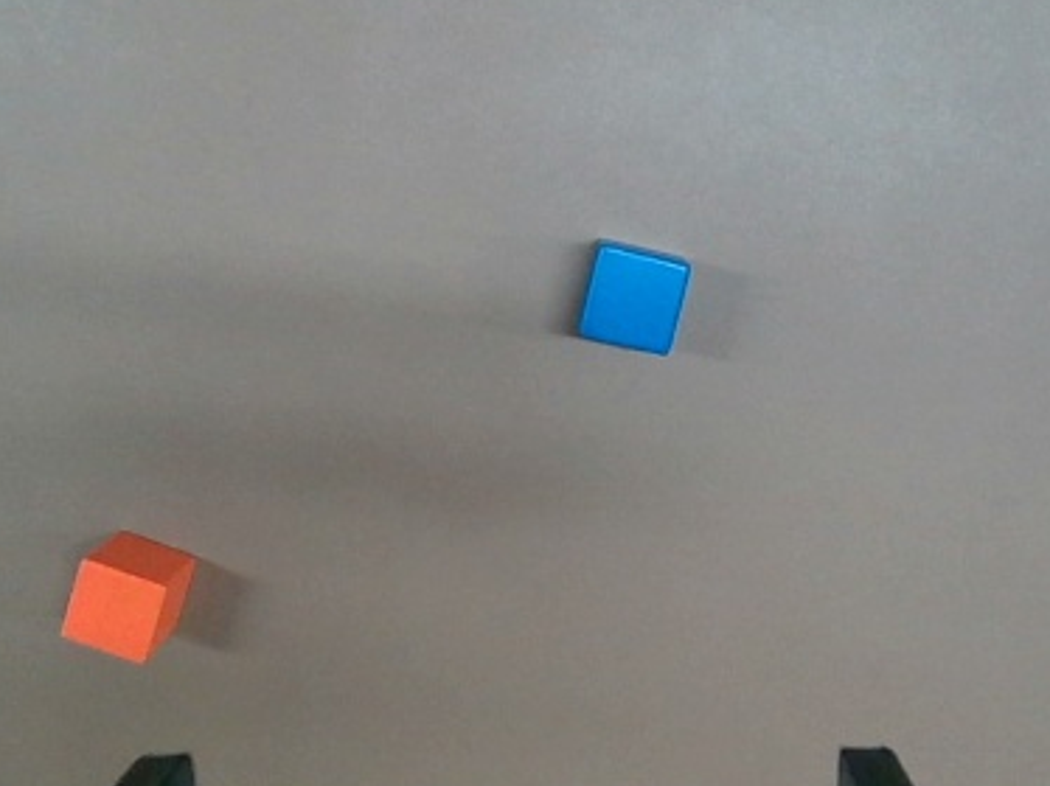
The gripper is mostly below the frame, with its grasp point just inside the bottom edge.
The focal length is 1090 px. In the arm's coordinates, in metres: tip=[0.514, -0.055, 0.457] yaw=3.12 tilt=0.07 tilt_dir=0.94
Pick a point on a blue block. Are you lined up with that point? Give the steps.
Blue block: pixel (638, 296)
Going straight down, the gripper lands at: (594, 346)
Offset right in the image ≈ 0.023 m
Offset up in the image ≈ 0.027 m
Image right, in the arm's axes = (cos(yaw), sin(yaw)) = (cos(3.12), sin(3.12)) = (-1.000, 0.022)
Image up, in the arm's axes = (-sin(yaw), cos(yaw)) = (-0.022, -1.000)
Move = offset right × image right + offset up × image up = 0.023 × (-1.000, 0.022) + 0.027 × (-0.022, -1.000) = (-0.024, -0.026) m
New position = tip + move = (0.514, -0.055) + (-0.024, -0.026) = (0.490, -0.081) m
Length of the move = √((-0.024)² + (-0.026)²) = 0.035 m
Lined up (within 0.02 m)? 0.035 ≥ 0.02, so no
